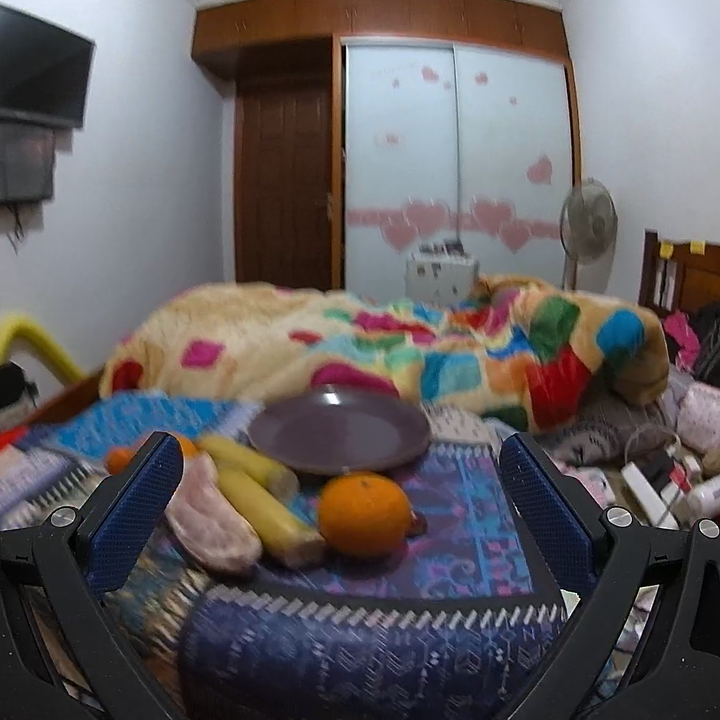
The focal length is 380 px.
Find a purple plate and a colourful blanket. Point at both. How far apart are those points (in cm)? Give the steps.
Purple plate: at (329, 430), depth ≈ 41.5 cm
Colourful blanket: at (518, 353), depth ≈ 71.6 cm
Offset across the image ≈ 38.7 cm
Depth offset = 71.6 − 41.5 = 30.1 cm
Distance = √(offset across the image² + depth offset²) = √(38.7² + 30.1²) = 49.0 cm
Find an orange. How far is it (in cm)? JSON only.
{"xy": [363, 510], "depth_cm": 22.6}
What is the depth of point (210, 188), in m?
2.606
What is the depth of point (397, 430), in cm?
40.4
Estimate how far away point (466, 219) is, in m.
2.082
